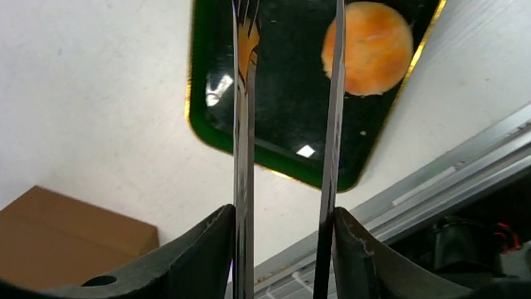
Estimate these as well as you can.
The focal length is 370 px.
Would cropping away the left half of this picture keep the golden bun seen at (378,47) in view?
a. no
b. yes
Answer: b
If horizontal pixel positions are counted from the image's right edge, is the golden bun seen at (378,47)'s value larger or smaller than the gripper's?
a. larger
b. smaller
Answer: b
